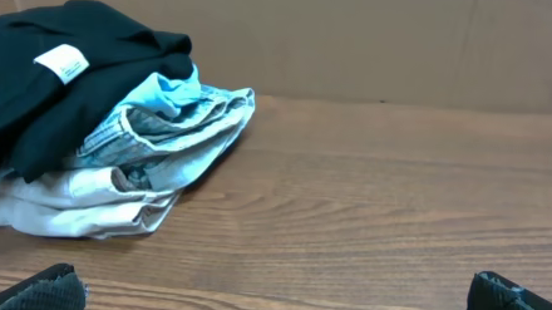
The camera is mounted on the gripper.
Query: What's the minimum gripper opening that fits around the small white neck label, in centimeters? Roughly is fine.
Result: 3 cm.
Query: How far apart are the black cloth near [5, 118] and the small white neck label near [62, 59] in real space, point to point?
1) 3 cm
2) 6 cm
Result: 2
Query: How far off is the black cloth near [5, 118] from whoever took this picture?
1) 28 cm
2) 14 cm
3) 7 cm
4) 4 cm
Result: 1
